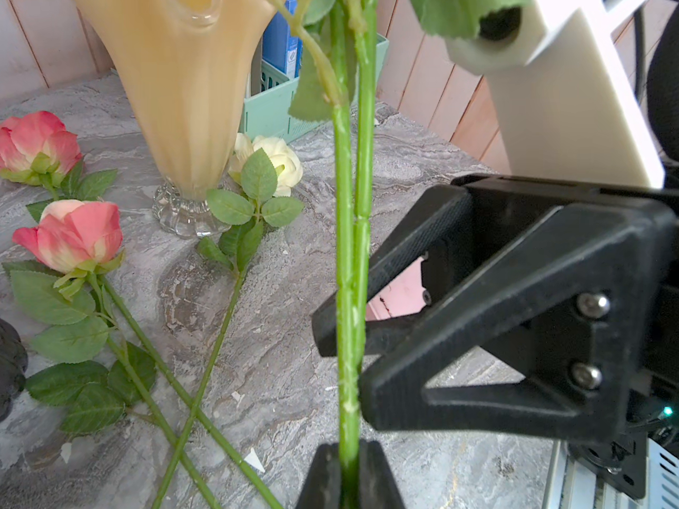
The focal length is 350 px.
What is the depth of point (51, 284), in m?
0.284
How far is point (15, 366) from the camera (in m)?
0.249
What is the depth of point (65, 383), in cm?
27.2
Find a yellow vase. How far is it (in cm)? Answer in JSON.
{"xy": [180, 18], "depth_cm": 20.9}
